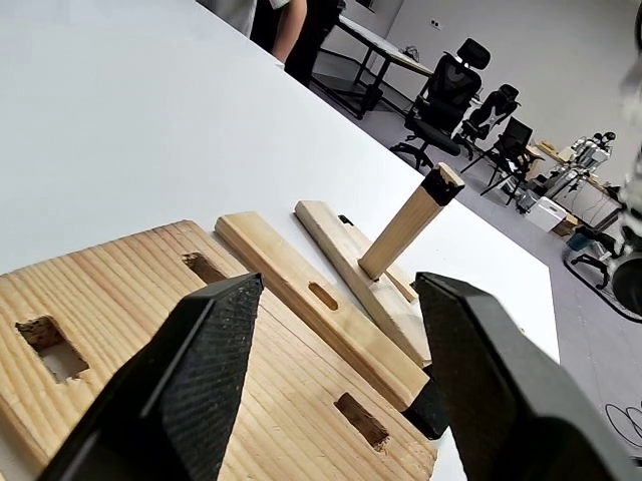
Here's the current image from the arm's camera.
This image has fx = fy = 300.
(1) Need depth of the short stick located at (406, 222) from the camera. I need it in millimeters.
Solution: I'd say 257 millimeters.
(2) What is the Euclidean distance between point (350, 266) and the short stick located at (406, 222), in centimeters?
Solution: roughly 6.9 centimeters
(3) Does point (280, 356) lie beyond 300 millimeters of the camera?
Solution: No.
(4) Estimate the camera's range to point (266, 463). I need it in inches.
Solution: That's 5.6 inches.
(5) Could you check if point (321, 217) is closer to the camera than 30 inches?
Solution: Yes.
